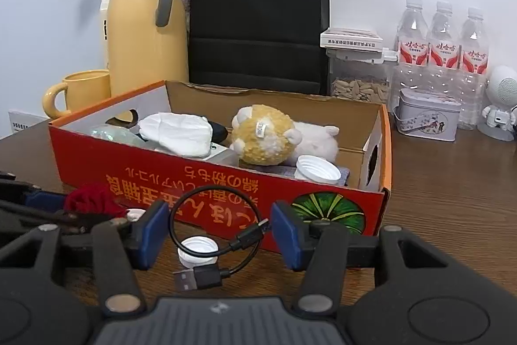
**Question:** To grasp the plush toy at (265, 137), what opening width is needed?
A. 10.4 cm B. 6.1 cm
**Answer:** B. 6.1 cm

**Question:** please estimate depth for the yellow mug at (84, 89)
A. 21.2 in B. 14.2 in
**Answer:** A. 21.2 in

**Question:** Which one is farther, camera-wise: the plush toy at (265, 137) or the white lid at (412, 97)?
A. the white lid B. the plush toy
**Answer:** A. the white lid

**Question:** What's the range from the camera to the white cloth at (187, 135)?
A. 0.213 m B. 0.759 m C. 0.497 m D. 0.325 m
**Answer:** D. 0.325 m

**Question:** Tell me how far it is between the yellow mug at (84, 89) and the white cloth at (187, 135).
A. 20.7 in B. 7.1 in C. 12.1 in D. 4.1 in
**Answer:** C. 12.1 in

